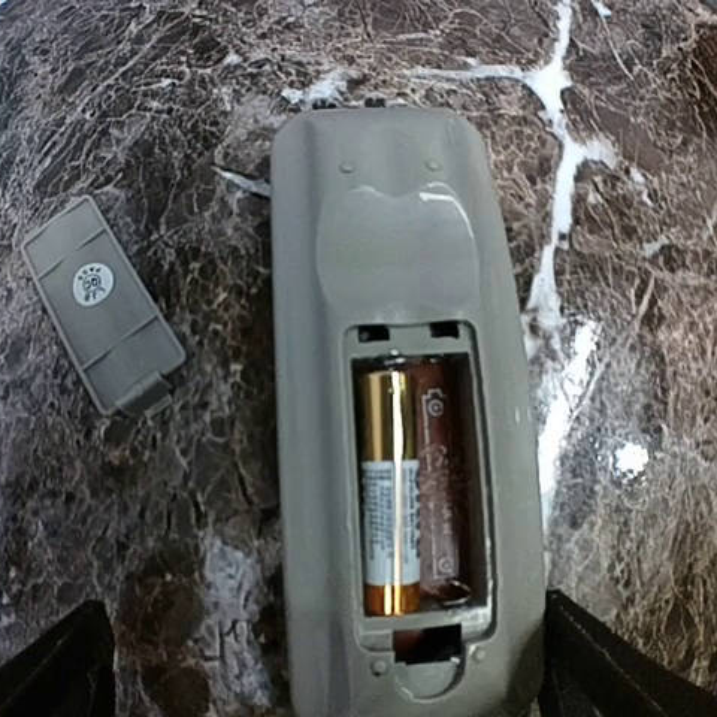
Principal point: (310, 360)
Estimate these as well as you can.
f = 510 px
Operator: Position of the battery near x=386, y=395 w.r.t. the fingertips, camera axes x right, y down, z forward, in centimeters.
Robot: (1.0, -4.8, -0.6)
